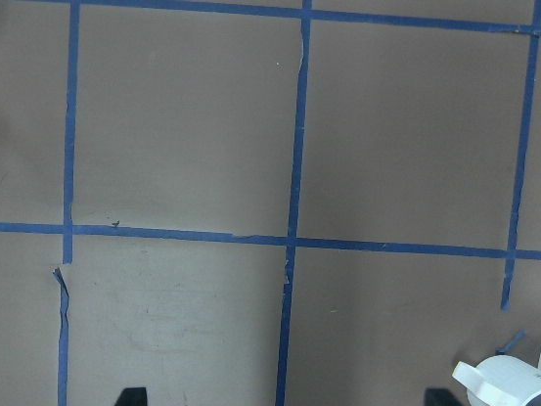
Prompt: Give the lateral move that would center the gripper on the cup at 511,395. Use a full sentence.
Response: The off-center distance of the cup at 511,395 from the gripper centerline is 235 mm right.

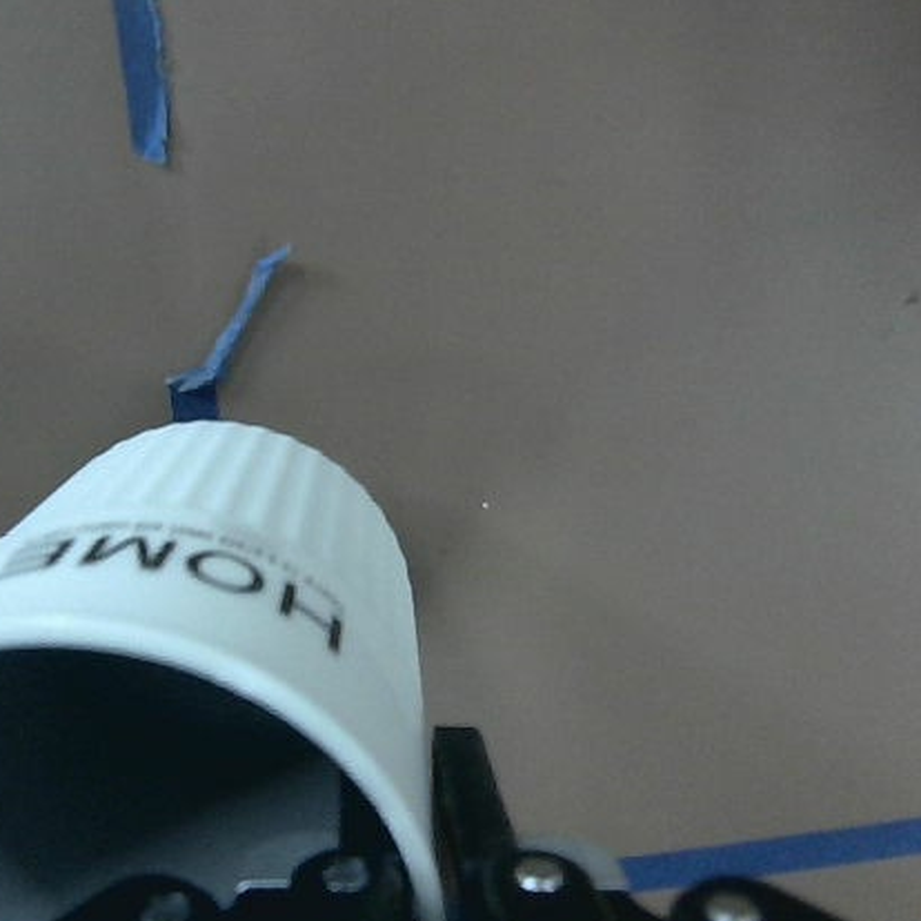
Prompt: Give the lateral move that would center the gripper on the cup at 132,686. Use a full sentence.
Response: The off-center distance of the cup at 132,686 from the gripper centerline is 52 mm left.

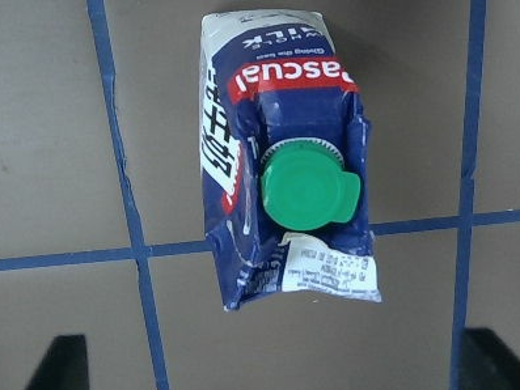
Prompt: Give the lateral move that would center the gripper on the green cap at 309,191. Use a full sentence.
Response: The off-center distance of the green cap at 309,191 from the gripper centerline is 18 mm right.

